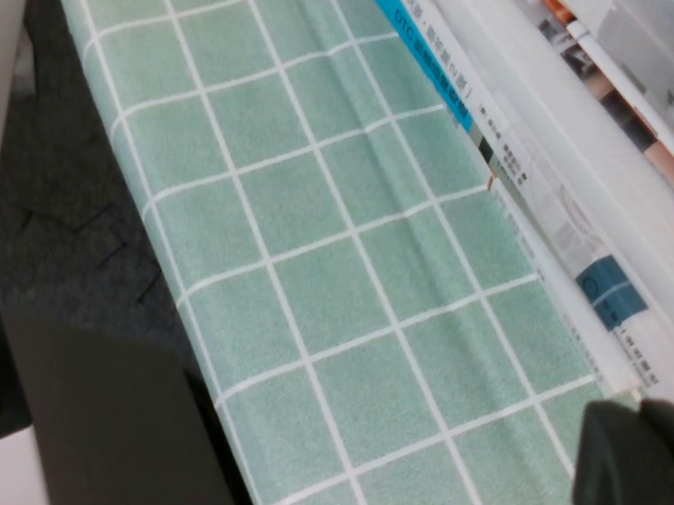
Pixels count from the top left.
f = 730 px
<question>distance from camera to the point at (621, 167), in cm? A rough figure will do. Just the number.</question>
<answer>21</answer>
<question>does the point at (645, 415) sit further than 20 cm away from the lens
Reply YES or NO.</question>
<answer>NO</answer>
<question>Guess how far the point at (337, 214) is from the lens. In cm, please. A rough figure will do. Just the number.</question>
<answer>29</answer>
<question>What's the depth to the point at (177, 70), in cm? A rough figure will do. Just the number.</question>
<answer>32</answer>
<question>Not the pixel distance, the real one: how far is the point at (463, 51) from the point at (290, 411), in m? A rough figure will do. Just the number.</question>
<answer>0.14</answer>
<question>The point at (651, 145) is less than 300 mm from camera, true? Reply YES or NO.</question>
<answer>YES</answer>
